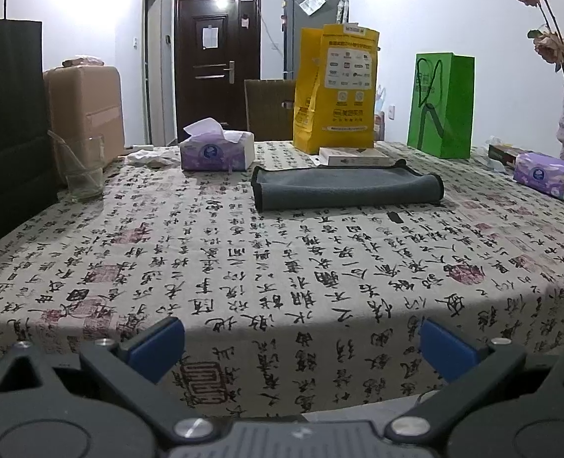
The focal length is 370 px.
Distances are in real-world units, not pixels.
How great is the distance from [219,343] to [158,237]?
0.199 m

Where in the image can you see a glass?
[82, 174]

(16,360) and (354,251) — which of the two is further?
(354,251)

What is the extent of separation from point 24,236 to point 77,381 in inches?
18.73

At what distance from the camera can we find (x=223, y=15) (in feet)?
14.020

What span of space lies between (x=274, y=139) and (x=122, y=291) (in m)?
1.257

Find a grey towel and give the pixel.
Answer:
(347, 190)

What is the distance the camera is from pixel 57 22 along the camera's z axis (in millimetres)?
2243

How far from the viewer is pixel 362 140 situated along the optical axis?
2.800ft

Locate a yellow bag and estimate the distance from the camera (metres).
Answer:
[336, 89], 0.775 metres

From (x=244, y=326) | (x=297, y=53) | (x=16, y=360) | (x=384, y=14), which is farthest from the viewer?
(x=297, y=53)

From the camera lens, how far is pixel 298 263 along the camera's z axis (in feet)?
1.230

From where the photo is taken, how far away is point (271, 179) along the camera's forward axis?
0.604m

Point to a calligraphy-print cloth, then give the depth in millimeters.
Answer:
(286, 266), 370 millimeters

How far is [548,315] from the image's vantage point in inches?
12.15

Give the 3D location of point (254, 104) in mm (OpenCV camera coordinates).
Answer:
(-116, -514, 1471)

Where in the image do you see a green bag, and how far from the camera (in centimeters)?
(442, 104), 81.2 centimeters

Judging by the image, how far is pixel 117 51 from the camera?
2.597 meters

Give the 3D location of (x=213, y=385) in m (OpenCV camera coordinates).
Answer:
(-0.059, 0.133, 0.292)

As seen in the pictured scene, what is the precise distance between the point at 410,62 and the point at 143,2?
9.223 feet

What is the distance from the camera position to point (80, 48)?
97.23 inches

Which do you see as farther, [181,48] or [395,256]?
[181,48]
